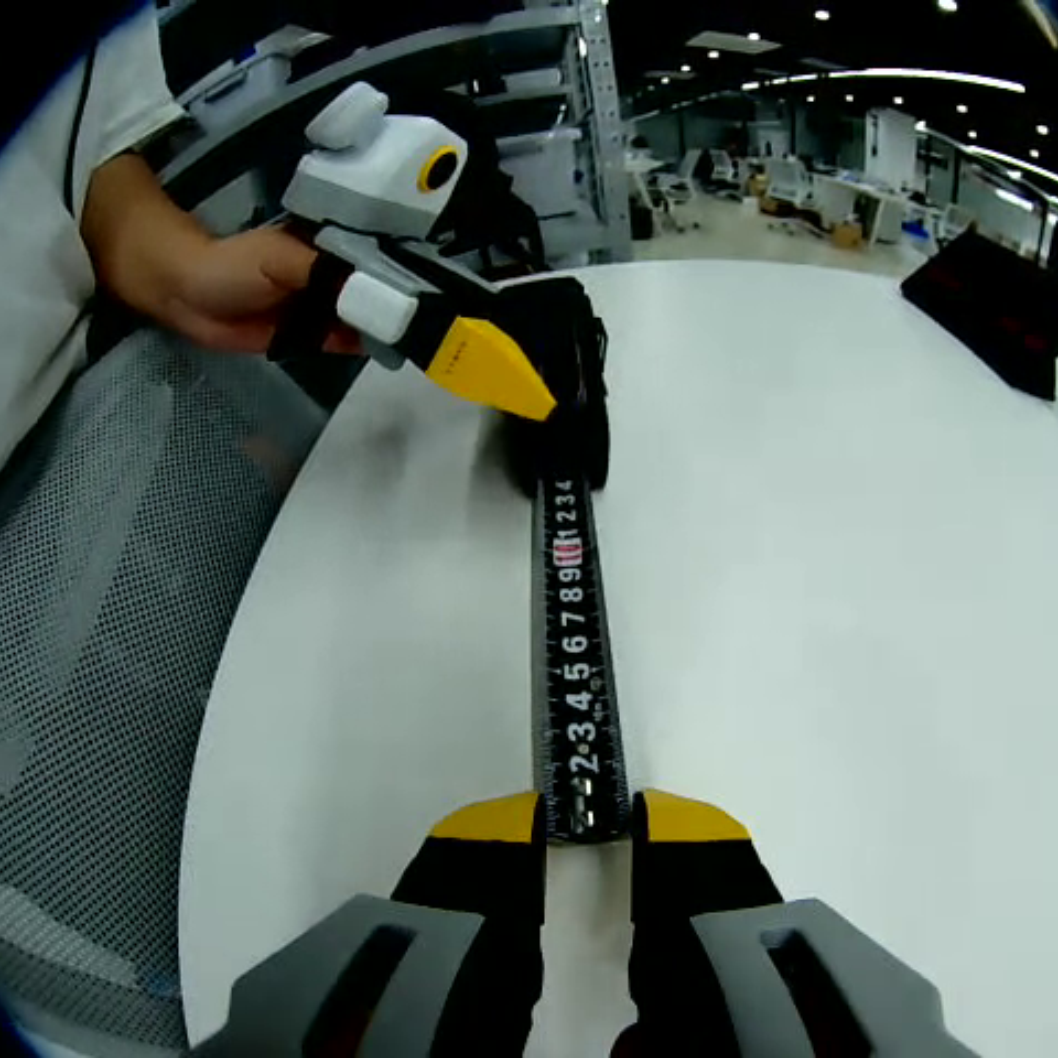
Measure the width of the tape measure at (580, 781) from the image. ~2.4 cm
